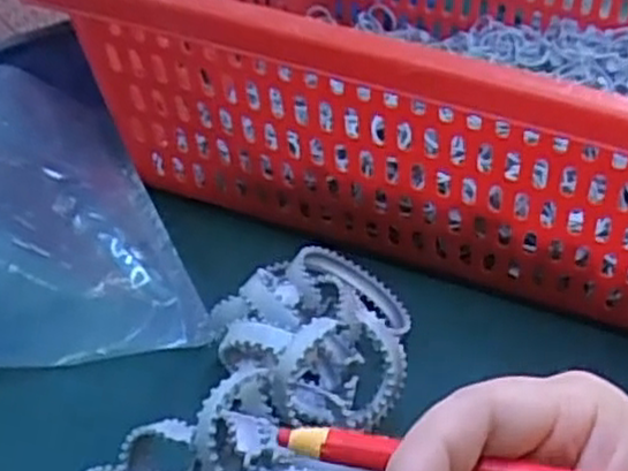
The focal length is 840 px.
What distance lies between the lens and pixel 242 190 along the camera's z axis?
1.710 feet

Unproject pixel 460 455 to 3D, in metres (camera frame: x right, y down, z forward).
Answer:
(0.035, 0.052, 0.194)

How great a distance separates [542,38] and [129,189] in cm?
29.4

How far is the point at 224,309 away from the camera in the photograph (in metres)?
0.400

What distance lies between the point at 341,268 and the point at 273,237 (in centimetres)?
8.2

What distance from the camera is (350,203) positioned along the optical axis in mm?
476

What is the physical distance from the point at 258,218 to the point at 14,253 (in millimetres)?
148

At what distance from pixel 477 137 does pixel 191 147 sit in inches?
7.51

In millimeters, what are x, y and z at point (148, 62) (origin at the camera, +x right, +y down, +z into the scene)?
(-86, -91, 482)

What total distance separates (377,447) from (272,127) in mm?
281

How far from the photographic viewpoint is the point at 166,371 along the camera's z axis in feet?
1.444

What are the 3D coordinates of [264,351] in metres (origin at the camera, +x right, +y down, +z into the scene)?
(-0.019, 0.049, 0.354)

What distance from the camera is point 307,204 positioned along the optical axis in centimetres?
49.8

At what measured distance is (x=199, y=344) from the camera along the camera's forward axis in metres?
0.446

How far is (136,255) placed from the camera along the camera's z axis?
0.474 m

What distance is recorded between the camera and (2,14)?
0.613 meters

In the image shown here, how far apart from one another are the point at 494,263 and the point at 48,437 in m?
0.239

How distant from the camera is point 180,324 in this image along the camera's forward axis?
0.453 metres
